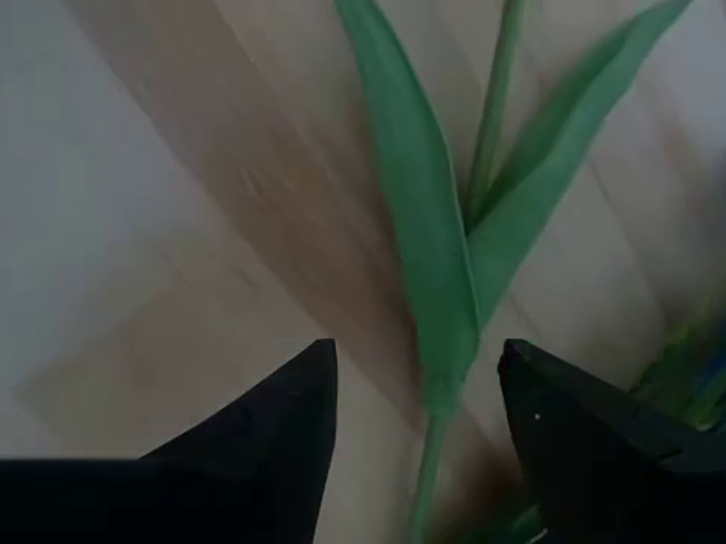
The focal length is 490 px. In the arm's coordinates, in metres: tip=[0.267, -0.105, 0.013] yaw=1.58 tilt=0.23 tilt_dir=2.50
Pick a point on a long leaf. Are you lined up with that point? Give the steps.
Long leaf: at (546, 157)
Where the gripper would land: (413, 338)
Offset right in the image ~ 0.034 m
Offset up in the image ~ 0.045 m
Image right, in the arm's axes = (cos(yaw), sin(yaw)) = (cos(1.58), sin(1.58)) = (-0.009, 1.000)
Image up, in the arm's axes = (-sin(yaw), cos(yaw)) = (-1.000, -0.009)
Move = offset right * image right + offset up * image up = 0.034 * (-0.009, 1.000) + 0.045 * (-1.000, -0.009) = (-0.045, 0.034) m
Goal = tip + move = (0.267, -0.105) + (-0.045, 0.034) = (0.222, -0.071) m
Length of the move = sqrt((-0.045)**2 + 0.034**2) = 0.056 m
Lined up (within 0.02 m)? 0.056 >= 0.02, so no
